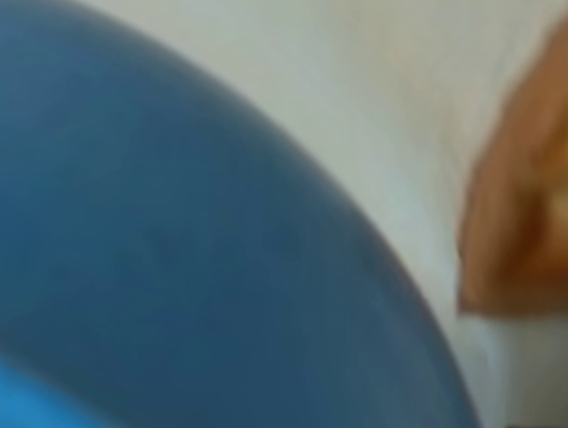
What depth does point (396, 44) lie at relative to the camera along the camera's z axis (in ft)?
0.935

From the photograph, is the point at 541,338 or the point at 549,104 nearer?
the point at 549,104

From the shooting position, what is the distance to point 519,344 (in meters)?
0.292

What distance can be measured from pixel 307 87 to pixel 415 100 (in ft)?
0.079

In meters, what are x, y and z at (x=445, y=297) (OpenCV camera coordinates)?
(0.036, 0.019, 0.293)

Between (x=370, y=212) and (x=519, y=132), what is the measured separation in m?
0.047

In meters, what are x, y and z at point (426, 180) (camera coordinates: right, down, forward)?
(0.031, -0.007, 0.289)

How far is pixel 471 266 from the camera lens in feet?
0.888

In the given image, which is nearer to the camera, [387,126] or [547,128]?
[547,128]

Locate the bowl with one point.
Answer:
[52, 323]

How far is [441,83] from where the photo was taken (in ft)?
0.934

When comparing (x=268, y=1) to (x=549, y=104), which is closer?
(x=549, y=104)

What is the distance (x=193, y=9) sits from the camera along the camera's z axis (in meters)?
0.293

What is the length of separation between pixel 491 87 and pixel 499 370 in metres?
0.064

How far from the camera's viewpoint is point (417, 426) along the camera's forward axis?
94 mm

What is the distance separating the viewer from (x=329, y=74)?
29.0cm

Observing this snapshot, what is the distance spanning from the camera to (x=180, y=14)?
0.966 ft
